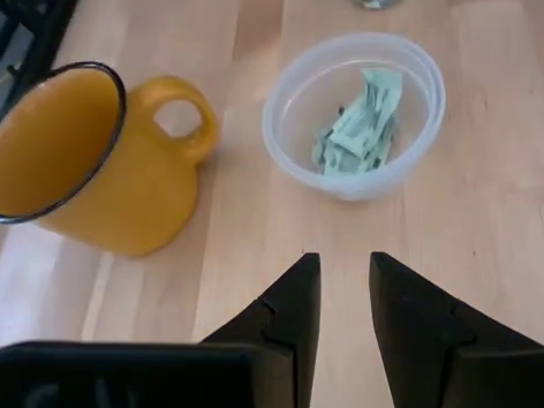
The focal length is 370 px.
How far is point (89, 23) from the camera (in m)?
0.45
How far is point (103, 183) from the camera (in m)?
0.20
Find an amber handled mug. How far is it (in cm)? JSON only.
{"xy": [126, 203], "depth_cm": 22.5}
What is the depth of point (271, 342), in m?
0.06
